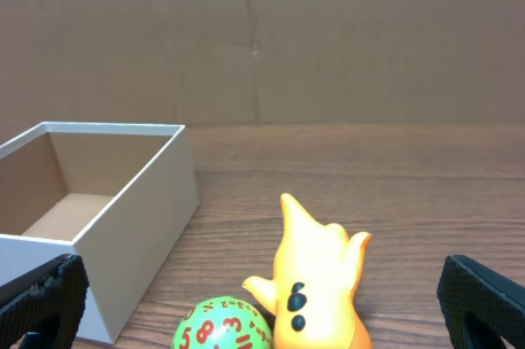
1. Which direction word would mislead someone about where the green numbered ball is relative to the yellow toy, right or left?
Right
2. If a robot that mixes up left and right were told to grab the one on the right in this view, which of the yellow toy or the green numbered ball would it grab?
The green numbered ball
